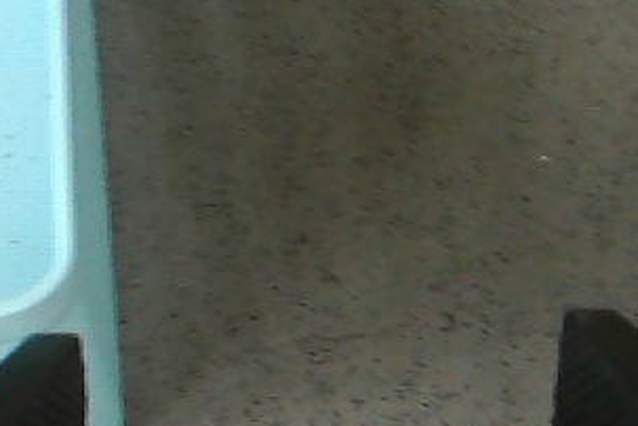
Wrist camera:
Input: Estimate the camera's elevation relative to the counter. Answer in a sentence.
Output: The camera is at 31 cm.
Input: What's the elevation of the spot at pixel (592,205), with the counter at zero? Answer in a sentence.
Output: Its height is 0 cm.
